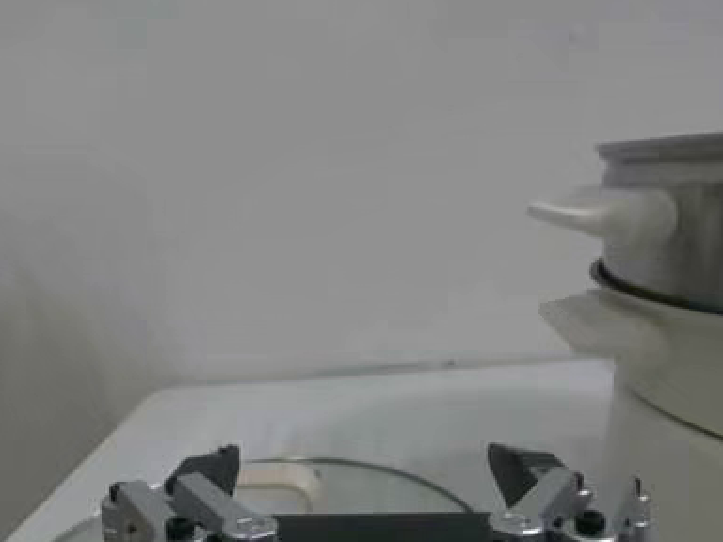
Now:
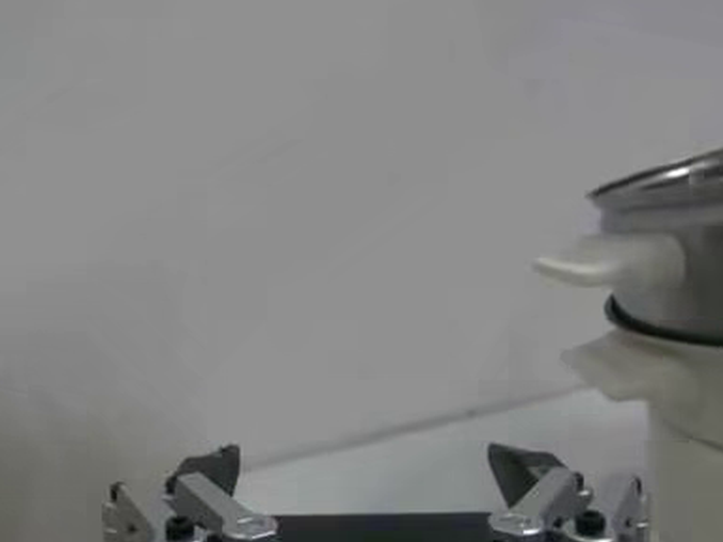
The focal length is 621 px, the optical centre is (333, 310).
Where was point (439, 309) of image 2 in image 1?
[433, 255]
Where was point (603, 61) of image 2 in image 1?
[650, 27]
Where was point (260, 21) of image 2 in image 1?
out of view
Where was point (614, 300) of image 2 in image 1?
[602, 260]
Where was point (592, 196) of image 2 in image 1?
[599, 148]
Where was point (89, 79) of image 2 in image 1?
out of view
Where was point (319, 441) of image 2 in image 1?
[290, 365]
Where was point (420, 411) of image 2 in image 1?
[396, 353]
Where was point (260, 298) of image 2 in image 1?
[256, 212]
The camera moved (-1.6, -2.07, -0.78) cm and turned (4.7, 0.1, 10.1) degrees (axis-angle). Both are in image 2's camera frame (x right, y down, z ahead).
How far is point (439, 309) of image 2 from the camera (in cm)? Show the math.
Match in image 1: (433, 255)
Lens distortion: small
Without the rotation = (433, 255) rotated by (-4.7, -0.1, -10.1) degrees = (425, 289)
Shift in y = 289 - 309 = -20 px
Pixels from centre = 289 - 310 = -21 px
Depth = (focal length * move down - pixels from centre * move ahead) / shift = (621 * (-2.07) - (-21) * (-0.78)) / (-20) = (-1285.47 - 16.38) / (-20) = -1301.85 / (-20) = 65.1 cm
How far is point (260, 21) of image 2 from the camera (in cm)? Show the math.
Match in image 1: out of view, so can't triangulate
Depth by eye ≈ 61.0 cm
